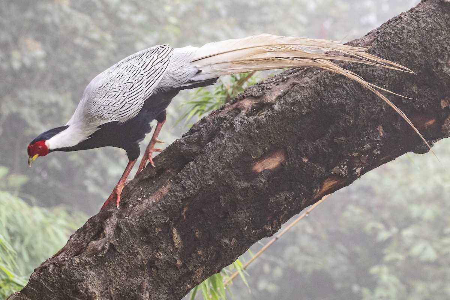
So which is further, the thin twig near 276,239 or the bird near 173,74?

The thin twig

How far is the bird near 173,74 to the thin twig near 276,239? Round it.

Approximately 2 ft

how far away is pixel 275,95 from pixel 174,178
Round it.

Approximately 1 ft

camera to pixel 299,137 distance pls
Round it.

Approximately 4 ft

what is distance of pixel 275,95 to the camera
Round it.

Approximately 4 ft

What's the distance to pixel 269,98 from the camera position? Round it.

Approximately 4 ft

Pixel 174,178 is how far from the camera? Round it.

Approximately 4 ft

